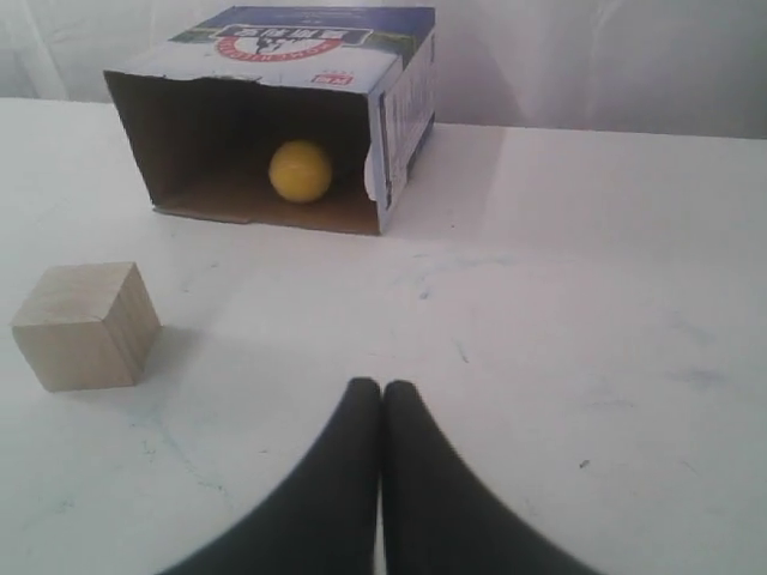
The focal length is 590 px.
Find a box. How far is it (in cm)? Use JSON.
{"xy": [257, 78], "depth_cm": 47.9}
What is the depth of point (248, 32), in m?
0.591
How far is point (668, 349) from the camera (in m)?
0.402
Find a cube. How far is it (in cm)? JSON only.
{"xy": [86, 326], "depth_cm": 37.2}
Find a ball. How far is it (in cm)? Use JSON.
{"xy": [300, 168], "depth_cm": 56.1}
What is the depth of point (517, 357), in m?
0.405
